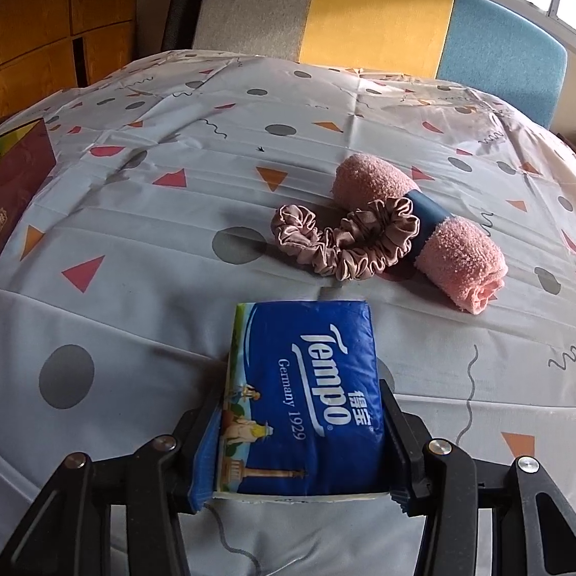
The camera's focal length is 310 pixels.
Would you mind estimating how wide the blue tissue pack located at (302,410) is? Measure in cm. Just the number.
5.0
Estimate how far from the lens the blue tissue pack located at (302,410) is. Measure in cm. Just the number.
9.2
